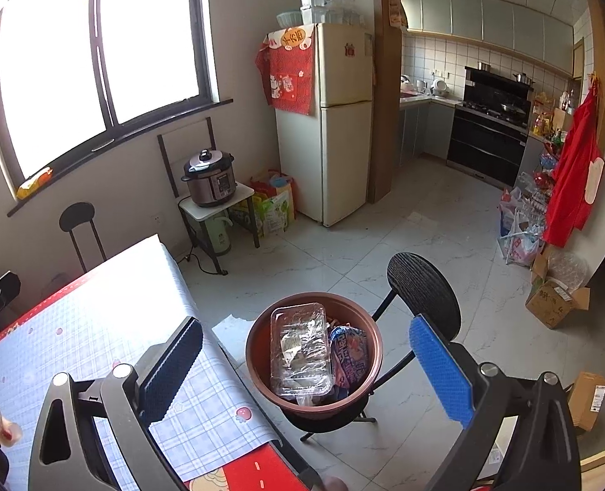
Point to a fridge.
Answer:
[339,133]

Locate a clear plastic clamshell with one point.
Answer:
[302, 350]

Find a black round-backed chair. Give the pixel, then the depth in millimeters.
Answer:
(425,291), 498 millimeters

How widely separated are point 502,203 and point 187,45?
9.118 ft

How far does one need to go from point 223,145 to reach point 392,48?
4.545 feet

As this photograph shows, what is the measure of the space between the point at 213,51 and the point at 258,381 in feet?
5.605

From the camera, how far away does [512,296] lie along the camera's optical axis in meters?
1.248

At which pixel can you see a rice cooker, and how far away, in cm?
(210, 179), 124.0 cm

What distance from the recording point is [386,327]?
122.9 centimetres

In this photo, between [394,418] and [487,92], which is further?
[487,92]

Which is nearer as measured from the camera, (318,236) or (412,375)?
(412,375)

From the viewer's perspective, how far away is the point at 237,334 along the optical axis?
1246mm

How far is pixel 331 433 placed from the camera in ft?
2.781

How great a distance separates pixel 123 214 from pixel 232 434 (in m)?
1.473

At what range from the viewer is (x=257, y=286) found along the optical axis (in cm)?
148.3

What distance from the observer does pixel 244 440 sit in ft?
0.968

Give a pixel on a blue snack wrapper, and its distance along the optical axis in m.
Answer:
[350,354], 0.460 m

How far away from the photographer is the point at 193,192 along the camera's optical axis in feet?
4.284

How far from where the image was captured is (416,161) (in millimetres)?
2735

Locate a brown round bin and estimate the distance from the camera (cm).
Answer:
[260,366], 45.9 cm

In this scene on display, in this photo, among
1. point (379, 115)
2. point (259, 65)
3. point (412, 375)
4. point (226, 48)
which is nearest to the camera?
point (412, 375)

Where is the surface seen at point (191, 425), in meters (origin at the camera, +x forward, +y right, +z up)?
(0.311, -0.179, -0.290)

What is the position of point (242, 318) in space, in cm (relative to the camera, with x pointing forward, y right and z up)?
(132.4, -32.5, -39.3)
